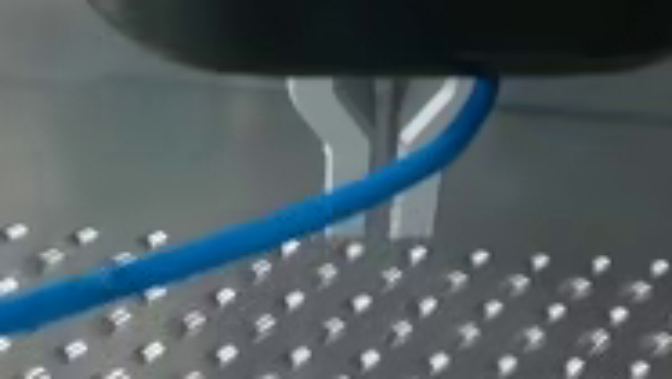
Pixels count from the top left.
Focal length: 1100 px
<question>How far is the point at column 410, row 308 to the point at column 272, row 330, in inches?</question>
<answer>About 1.7 in.</answer>
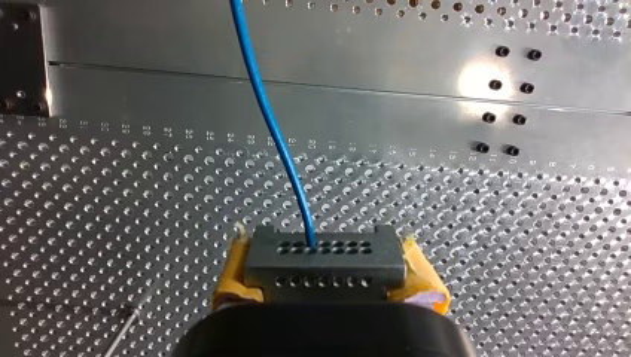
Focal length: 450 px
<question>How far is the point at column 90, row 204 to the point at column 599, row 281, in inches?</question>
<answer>About 21.4 in.</answer>
